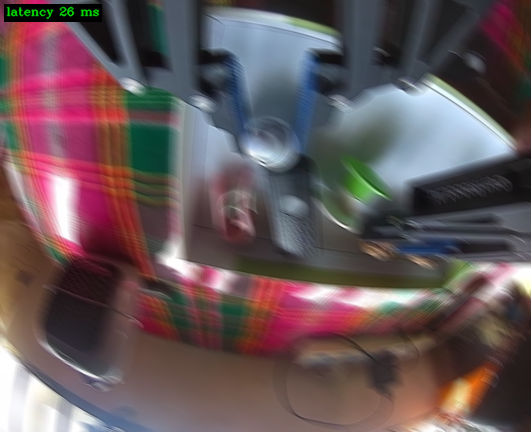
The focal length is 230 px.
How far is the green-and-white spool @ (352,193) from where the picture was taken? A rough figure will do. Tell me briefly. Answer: It's about 12 cm away.
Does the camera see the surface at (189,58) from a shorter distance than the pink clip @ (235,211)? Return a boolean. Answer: True
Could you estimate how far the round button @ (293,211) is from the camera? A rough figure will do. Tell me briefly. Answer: The camera is 13 cm from the round button @ (293,211).
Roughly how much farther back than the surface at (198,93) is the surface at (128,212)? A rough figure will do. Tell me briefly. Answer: Around 10 cm deeper.
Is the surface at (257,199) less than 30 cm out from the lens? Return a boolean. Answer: True
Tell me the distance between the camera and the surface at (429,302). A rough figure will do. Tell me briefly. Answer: The surface at (429,302) sits about 26 cm away.
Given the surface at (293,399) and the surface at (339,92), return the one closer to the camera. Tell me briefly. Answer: The closer one is the surface at (339,92).
